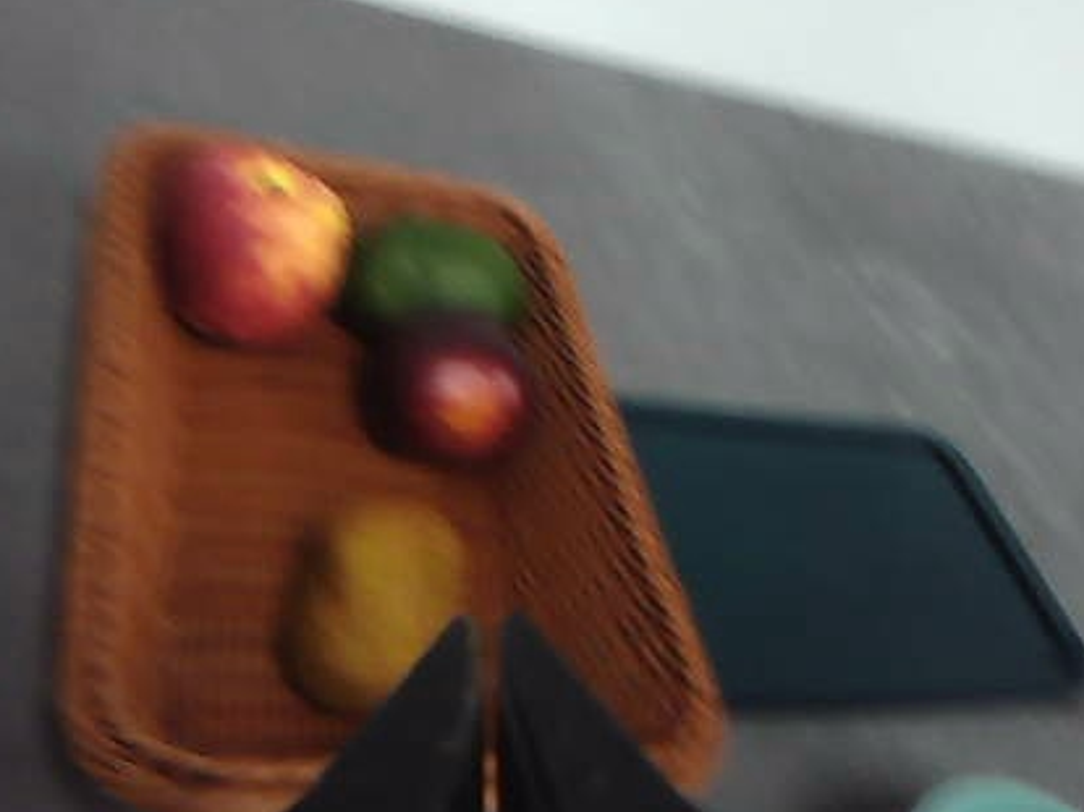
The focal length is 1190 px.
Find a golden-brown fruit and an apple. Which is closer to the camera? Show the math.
Golden-brown fruit: at (373, 603), depth ≈ 36.1 cm
Apple: at (257, 242), depth ≈ 43.7 cm
Depths: 36.1 < 43.7
Closer to the camera: golden-brown fruit
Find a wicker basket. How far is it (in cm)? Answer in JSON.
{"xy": [161, 603], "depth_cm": 38.0}
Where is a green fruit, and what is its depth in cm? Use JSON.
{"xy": [438, 273], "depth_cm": 48.0}
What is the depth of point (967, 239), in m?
0.851
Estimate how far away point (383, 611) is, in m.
0.361
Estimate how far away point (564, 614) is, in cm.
42.2
